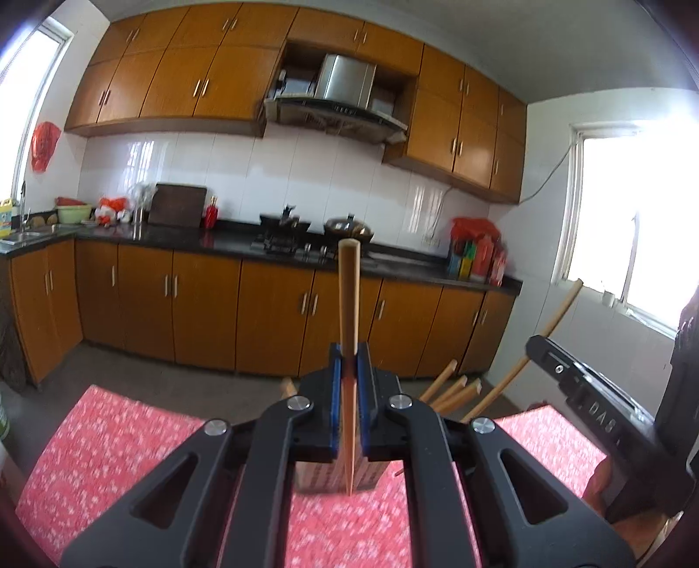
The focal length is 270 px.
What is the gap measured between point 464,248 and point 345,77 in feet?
5.153

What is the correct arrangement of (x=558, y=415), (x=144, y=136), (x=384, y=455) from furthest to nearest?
(x=144, y=136), (x=558, y=415), (x=384, y=455)

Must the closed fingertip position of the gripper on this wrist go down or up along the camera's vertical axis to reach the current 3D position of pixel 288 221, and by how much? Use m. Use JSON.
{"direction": "up", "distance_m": 0.377}

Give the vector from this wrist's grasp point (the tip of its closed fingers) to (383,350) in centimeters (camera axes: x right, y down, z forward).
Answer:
(21.4, 36.5, 148.6)

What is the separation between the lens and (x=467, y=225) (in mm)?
1996

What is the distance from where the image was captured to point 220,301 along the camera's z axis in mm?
1280

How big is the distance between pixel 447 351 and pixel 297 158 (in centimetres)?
170.6

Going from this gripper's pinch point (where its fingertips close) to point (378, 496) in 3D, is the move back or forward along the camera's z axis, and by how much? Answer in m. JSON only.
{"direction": "forward", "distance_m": 0.194}

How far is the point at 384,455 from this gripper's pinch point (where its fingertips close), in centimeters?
6.7

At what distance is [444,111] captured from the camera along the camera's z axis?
1468 mm

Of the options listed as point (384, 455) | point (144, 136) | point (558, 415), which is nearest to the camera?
point (384, 455)

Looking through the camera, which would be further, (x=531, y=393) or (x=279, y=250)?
(x=531, y=393)

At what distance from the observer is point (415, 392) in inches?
65.33

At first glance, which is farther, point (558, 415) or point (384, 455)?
point (558, 415)

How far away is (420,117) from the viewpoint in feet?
4.759

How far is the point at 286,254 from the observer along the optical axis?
4.520ft

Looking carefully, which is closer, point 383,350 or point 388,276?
point 388,276

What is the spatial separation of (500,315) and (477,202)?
1028 millimetres

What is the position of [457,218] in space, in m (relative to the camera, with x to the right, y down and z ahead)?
(0.911, -0.560, 2.081)

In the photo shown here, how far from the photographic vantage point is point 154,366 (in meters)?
1.250

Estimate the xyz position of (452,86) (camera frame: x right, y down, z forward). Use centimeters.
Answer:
(74.0, -141.7, 142.3)

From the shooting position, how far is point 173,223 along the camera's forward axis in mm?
1508

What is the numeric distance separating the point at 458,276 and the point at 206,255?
64.48 inches

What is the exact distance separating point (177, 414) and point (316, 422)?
1.549 feet

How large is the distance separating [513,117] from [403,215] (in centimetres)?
133.8

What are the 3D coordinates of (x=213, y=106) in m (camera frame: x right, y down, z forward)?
(-0.772, -1.021, 1.137)

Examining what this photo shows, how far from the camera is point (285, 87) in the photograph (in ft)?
4.909
